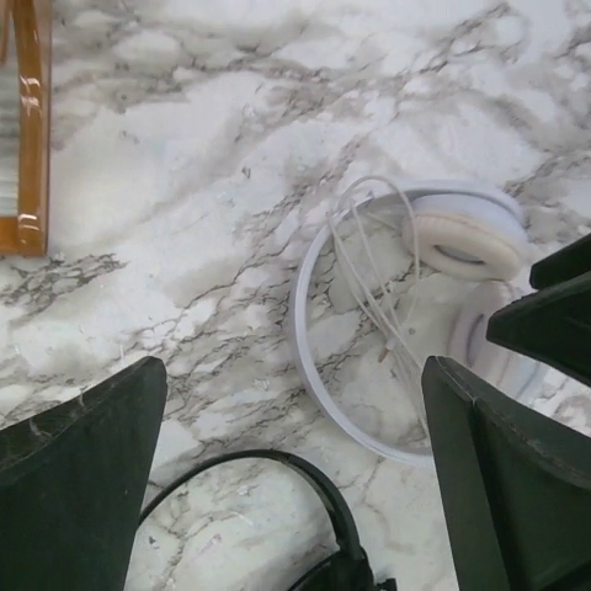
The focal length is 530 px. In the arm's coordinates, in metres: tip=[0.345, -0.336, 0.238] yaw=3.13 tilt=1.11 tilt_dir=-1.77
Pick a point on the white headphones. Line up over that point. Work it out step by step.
White headphones: at (466, 237)
Going straight down, the gripper lands at: (191, 392)
Error right in the image ≈ 0.157 m
Error up in the image ≈ 0.098 m
Image right, in the arm's axes = (cos(yaw), sin(yaw)) = (cos(3.13), sin(3.13)) = (-1.000, 0.012)
Image up, in the arm's axes = (-sin(yaw), cos(yaw)) = (-0.012, -1.000)
Move = error right × image right + error up × image up = 0.157 × (-1.000, 0.012) + 0.098 × (-0.012, -1.000) = (-0.158, -0.096) m
Goal = tip + move = (0.345, -0.336) + (-0.158, -0.096) = (0.187, -0.432) m
Length of the move = √((-0.158)² + (-0.096)²) = 0.185 m
Lined up before moving (within 0.02 m)? 0.185 ≥ 0.02, so no
